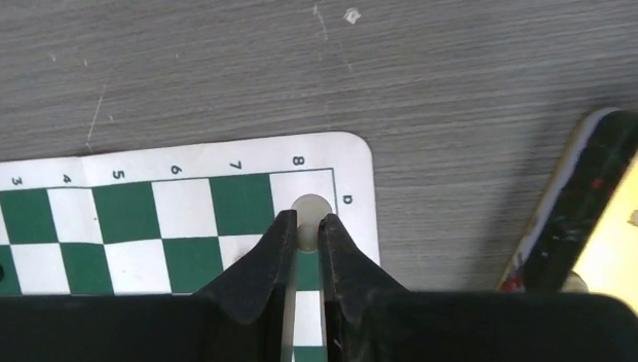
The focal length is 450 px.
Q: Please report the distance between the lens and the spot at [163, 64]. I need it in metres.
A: It's about 0.251 metres away.
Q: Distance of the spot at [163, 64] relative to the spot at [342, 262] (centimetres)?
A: It's about 20.0 centimetres.
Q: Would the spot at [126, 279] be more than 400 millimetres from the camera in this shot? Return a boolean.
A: False
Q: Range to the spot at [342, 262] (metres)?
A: About 0.096 metres from the camera.
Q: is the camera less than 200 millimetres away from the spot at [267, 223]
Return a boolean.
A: False
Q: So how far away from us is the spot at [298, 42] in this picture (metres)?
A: It's 0.238 metres away.
